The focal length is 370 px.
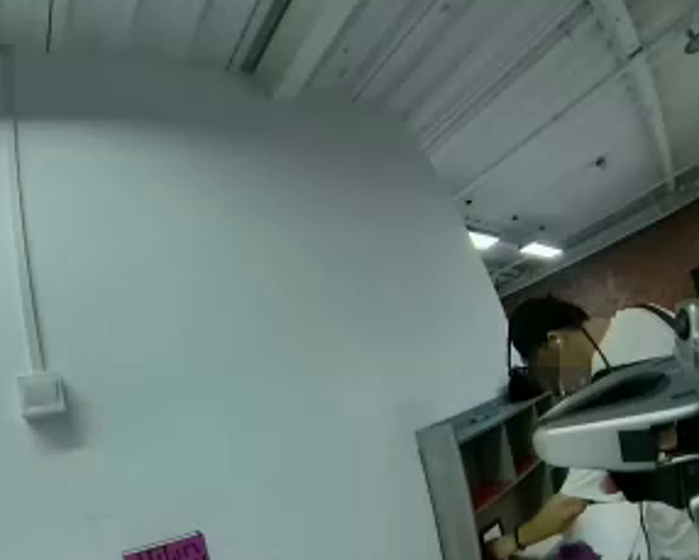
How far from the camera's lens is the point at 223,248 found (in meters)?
0.967

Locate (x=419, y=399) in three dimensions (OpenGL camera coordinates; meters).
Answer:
(0.234, -0.363, -1.187)

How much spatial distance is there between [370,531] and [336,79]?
1.880 m

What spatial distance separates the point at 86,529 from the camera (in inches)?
17.18

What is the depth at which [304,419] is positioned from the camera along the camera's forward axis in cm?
87.2

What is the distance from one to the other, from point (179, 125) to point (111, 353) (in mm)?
811

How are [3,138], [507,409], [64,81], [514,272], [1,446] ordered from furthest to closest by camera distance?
[514,272], [507,409], [64,81], [3,138], [1,446]

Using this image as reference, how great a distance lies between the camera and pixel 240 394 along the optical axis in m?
0.789

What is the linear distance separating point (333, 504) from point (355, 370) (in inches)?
14.94

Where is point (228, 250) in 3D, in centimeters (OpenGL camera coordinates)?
(-31.1, 8.8, -97.2)

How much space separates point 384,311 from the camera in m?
1.266

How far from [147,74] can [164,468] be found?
1.313 meters

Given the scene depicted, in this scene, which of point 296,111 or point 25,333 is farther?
point 296,111

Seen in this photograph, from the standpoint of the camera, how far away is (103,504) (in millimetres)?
480

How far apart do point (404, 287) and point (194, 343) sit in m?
0.831

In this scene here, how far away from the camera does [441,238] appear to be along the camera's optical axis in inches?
69.76

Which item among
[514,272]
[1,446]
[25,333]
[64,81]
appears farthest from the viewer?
[514,272]

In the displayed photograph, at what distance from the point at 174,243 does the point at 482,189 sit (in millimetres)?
2747

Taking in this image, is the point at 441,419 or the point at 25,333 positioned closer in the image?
the point at 25,333

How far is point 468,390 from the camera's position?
1398 millimetres

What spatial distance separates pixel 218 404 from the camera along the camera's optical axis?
2.433ft

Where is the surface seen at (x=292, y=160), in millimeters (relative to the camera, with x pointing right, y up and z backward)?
(-183, 429, -1360)

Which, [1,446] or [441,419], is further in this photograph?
[441,419]
